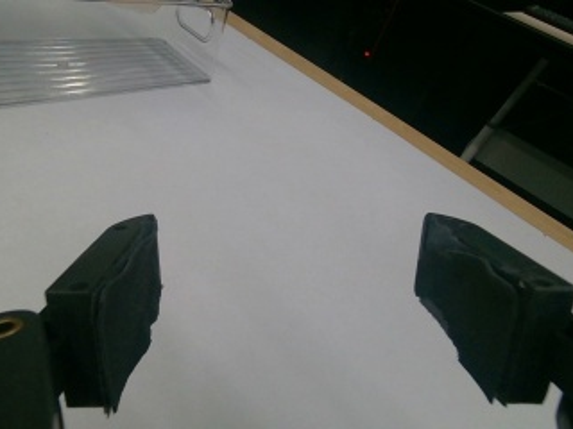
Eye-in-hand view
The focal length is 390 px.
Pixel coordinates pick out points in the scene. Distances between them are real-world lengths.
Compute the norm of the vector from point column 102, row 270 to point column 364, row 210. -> 25.3 centimeters
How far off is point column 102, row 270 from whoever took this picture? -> 6.8 centimeters
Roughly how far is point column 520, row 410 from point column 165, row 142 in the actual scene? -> 27.2 centimeters
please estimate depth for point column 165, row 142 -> 28.1 centimeters
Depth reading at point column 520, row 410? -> 21.4 centimeters
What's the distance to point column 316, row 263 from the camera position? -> 24.2 centimeters
